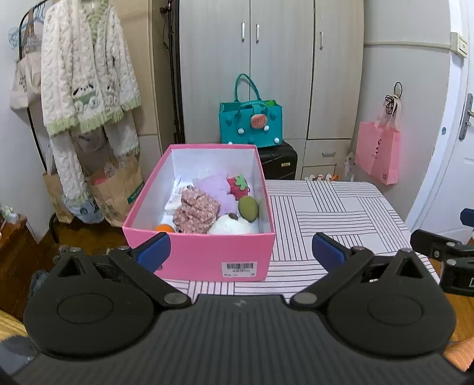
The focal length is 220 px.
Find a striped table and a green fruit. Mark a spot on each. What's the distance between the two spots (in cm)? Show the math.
Striped table: at (335, 213), depth ~ 46.8 cm
Green fruit: at (248, 208), depth ~ 43.4 cm
Gap across the image ~ 20.2 cm
Depth gap = 46.8 - 43.4 = 3.4 cm
Total distance = sqrt(gap across the image**2 + depth gap**2) = sqrt(20.2**2 + 3.4**2) = 20.5 cm
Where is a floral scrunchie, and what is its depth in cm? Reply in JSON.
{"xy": [197, 210], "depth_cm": 35.8}
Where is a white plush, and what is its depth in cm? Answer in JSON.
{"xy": [234, 227], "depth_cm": 33.1}
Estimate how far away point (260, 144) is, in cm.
104.7
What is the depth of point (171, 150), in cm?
50.0
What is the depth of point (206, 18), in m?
0.840
